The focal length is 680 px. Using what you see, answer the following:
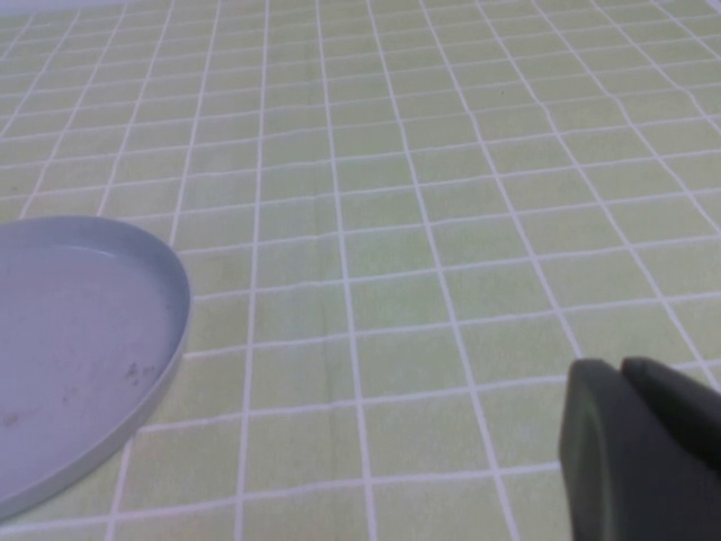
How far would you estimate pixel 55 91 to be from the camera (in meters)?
0.540

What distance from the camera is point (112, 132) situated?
0.487 meters

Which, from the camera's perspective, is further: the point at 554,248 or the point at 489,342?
the point at 554,248

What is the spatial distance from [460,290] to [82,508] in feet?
0.639

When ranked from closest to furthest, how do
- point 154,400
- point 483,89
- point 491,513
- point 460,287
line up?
point 491,513 → point 154,400 → point 460,287 → point 483,89

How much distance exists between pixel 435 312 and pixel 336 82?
0.848 feet

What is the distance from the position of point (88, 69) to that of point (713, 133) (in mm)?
473

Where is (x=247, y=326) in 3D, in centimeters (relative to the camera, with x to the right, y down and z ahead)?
(-5.4, 2.0, 33.4)

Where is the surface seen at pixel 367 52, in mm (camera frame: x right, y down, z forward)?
(8, -190, 559)

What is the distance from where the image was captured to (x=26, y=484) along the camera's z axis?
276 mm

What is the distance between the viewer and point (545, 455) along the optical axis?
0.270m

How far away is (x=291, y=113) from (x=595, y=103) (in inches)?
8.32

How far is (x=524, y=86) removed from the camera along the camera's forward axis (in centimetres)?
49.6

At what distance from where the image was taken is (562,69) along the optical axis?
0.511 m

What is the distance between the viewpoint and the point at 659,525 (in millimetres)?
69

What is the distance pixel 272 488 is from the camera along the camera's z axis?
0.268 m

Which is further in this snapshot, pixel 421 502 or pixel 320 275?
pixel 320 275

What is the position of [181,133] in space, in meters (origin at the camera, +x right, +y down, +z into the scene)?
(-0.123, -0.106, 0.479)

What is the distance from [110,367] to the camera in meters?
0.318

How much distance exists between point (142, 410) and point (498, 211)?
0.718 ft

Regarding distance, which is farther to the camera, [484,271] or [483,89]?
[483,89]

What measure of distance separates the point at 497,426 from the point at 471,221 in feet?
0.456

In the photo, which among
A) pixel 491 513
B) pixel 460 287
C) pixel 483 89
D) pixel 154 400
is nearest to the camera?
pixel 491 513
